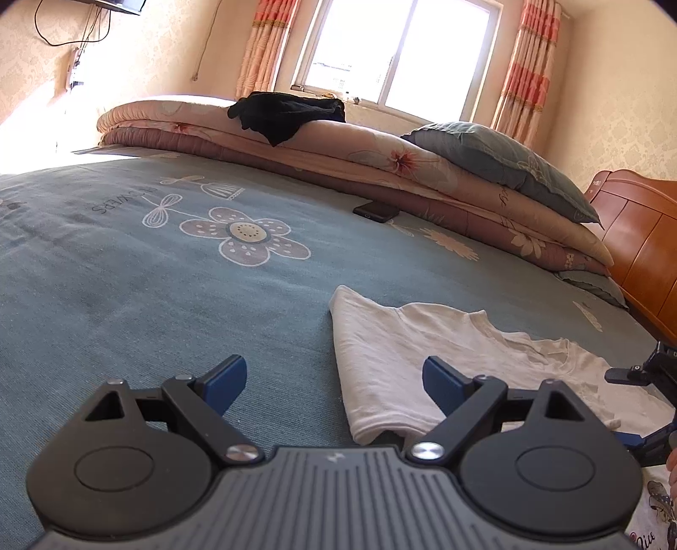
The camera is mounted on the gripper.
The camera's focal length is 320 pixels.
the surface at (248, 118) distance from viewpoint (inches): 28.2
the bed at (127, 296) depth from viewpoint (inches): 9.0
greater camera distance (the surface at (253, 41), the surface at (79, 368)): surface at (253, 41)
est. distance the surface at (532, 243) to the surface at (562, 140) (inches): 68.7
